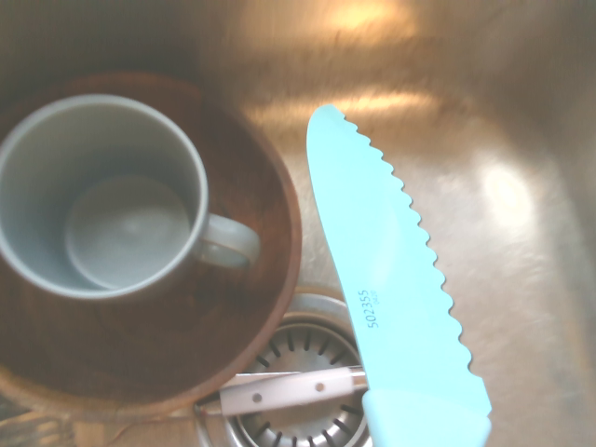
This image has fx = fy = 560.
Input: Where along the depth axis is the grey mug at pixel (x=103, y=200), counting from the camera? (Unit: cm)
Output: 28.5 cm.
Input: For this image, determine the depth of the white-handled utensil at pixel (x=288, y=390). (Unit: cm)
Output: 29.4 cm.
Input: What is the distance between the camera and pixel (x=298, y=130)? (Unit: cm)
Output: 34.9 cm.
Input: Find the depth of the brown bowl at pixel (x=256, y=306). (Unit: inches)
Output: 11.5 in.
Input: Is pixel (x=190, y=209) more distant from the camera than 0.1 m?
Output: Yep.
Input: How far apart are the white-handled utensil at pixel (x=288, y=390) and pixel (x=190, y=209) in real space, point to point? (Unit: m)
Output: 0.106 m.
